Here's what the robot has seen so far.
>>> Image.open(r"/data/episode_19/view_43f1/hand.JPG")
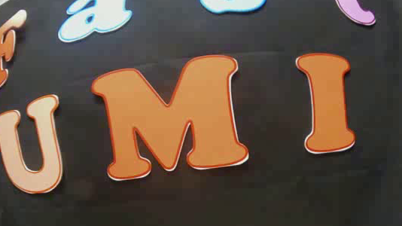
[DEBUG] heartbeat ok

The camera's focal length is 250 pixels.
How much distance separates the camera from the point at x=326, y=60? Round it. 23in.
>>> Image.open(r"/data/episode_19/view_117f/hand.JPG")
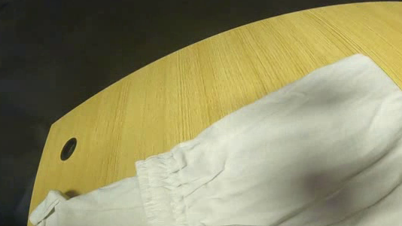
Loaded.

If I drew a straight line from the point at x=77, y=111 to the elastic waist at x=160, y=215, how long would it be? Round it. 18in.
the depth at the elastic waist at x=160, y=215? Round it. 8in.
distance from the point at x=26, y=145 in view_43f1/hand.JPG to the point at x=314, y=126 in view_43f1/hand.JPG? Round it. 30in.
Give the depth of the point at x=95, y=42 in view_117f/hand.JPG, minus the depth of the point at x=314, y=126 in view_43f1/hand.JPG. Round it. -6in.
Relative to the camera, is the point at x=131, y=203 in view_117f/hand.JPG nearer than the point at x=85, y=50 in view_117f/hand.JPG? Yes.
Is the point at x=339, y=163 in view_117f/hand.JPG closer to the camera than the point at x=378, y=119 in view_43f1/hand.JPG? Yes.
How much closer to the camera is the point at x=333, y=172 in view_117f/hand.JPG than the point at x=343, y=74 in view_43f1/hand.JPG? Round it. 17in.
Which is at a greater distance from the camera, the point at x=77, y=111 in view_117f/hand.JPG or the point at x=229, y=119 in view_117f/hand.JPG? The point at x=77, y=111 in view_117f/hand.JPG.
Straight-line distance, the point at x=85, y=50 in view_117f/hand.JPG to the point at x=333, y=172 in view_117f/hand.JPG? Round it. 19in.
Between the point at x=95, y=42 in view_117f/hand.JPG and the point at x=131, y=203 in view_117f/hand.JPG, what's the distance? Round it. 14in.
